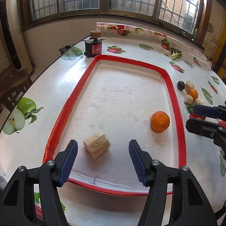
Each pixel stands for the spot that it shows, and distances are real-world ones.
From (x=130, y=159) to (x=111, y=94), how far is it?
0.134 meters

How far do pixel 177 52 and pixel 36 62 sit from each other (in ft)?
7.076

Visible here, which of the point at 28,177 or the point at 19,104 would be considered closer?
the point at 28,177

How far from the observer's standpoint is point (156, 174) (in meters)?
0.064

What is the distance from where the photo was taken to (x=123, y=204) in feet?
0.365

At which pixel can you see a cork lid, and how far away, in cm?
(95, 34), 26.5 cm

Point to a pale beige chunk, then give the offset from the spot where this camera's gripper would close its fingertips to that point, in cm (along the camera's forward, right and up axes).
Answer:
(97,146), offset (0.3, -0.8, -0.8)

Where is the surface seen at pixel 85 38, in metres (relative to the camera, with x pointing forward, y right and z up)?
(0.397, -0.117, 0.344)

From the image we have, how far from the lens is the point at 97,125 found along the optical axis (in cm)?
17.9

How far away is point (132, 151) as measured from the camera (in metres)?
0.108

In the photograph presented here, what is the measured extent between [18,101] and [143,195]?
0.911 feet

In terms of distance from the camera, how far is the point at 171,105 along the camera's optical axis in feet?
0.726

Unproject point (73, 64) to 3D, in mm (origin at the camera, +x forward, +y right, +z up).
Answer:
(281, -115, 146)

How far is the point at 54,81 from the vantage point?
8.93 inches

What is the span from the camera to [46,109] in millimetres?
183

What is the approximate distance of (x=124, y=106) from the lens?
0.209 m

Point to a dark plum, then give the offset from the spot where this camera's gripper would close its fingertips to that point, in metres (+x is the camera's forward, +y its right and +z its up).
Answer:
[181, 85], offset (0.132, 0.215, 0.117)

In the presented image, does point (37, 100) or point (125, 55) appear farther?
point (125, 55)

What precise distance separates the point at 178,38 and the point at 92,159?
60.77 inches

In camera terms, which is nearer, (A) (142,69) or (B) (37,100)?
(B) (37,100)
